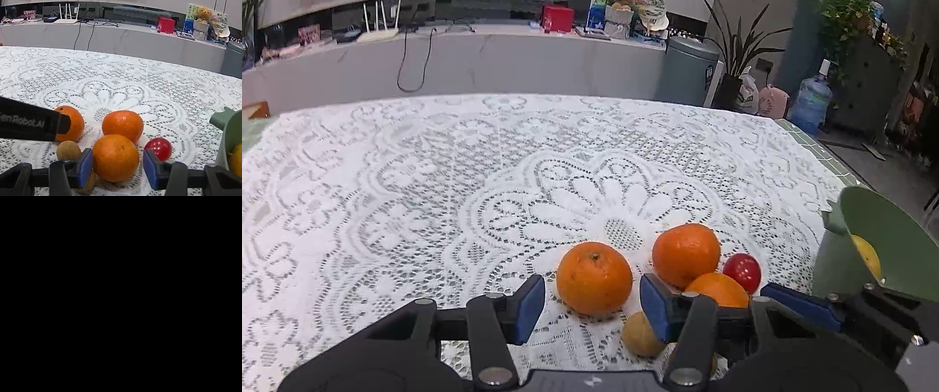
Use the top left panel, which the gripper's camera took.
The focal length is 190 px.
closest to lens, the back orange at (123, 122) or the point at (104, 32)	The back orange at (123, 122).
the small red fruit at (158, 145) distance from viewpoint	0.19 metres.
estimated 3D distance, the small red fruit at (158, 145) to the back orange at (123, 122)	0.05 metres.
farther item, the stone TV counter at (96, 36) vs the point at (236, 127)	The stone TV counter at (96, 36).
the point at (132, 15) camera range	1.67 metres.
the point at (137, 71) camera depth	0.42 metres.
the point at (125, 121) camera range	0.20 metres.
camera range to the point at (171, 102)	0.32 metres.
